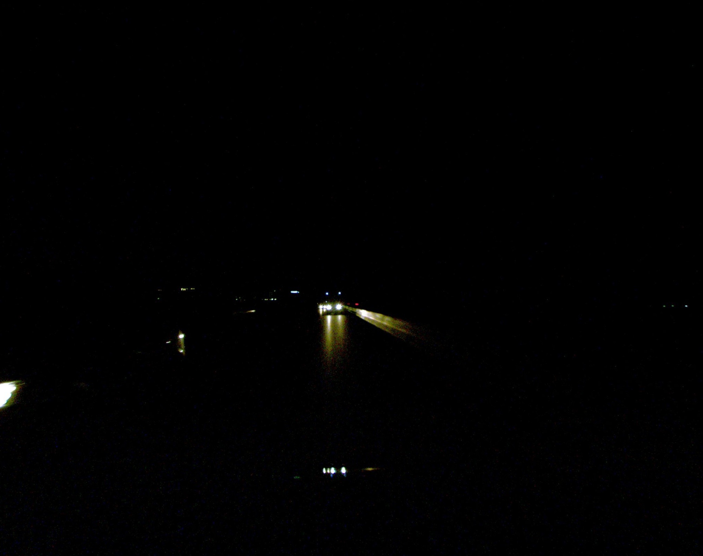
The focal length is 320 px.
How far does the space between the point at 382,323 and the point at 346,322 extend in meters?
6.36

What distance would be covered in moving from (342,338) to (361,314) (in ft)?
61.3

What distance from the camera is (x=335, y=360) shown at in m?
8.89

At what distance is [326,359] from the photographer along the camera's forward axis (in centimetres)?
924

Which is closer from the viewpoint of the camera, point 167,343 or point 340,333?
point 167,343

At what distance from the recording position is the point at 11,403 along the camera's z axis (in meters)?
3.09

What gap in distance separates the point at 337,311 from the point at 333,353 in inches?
1381

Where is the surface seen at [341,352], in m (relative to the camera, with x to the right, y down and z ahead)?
(-0.32, 2.49, 10.43)

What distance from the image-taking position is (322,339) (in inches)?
566

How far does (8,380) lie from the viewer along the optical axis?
3.29m

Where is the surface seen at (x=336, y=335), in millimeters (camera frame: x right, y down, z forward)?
(-746, 2892, 15849)

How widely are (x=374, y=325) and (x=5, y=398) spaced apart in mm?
18594

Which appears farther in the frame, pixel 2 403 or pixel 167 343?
pixel 167 343

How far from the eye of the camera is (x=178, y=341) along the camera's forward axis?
618cm

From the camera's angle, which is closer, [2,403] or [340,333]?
[2,403]

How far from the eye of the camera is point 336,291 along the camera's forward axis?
1857 inches

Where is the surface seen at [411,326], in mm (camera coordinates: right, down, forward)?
(2177, 1739, 11470)

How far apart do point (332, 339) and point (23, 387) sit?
11.4m

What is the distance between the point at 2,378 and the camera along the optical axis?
3.34m

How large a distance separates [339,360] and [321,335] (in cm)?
749

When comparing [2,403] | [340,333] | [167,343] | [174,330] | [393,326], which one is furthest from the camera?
[340,333]

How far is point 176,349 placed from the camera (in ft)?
20.1

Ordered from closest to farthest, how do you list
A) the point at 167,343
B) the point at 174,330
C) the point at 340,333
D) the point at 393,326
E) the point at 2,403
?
the point at 2,403 < the point at 167,343 < the point at 174,330 < the point at 393,326 < the point at 340,333
